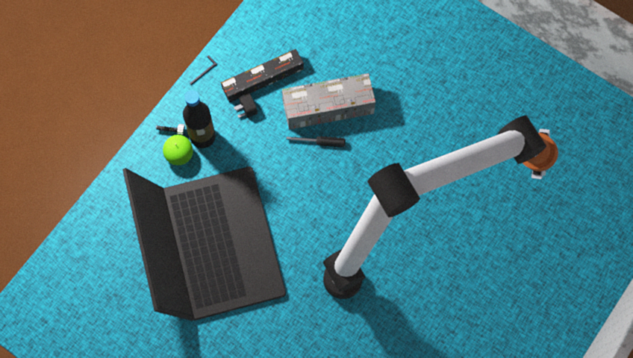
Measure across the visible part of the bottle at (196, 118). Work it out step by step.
True size ≈ 5.8 cm
Opposite edges: (184, 122), (210, 115)
Apparent size = √((210 − 184)² + (122 − 115)²) = 27 px
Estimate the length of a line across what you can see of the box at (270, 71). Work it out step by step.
True size ≈ 19.6 cm
Opposite edges: (224, 92), (301, 58)
Apparent size = √((301 − 224)² + (92 − 58)²) = 84 px
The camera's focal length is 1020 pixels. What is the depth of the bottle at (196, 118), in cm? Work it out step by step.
Depth = focal length × true size ÷ apparent size = 1020 × 5.8 ÷ 27 = 219.1 cm
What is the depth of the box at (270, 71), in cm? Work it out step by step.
Depth = focal length × true size ÷ apparent size = 1020 × 19.6 ÷ 84 = 238.0 cm
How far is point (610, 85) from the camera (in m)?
2.380
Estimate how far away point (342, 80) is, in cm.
230.3
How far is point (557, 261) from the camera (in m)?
2.245
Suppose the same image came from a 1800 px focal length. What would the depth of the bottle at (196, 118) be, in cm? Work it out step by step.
Depth = focal length × true size ÷ apparent size = 1800 × 5.8 ÷ 27 = 386.7 cm
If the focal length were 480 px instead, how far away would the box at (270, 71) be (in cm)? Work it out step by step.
Depth = focal length × true size ÷ apparent size = 480 × 19.6 ÷ 84 = 112.0 cm
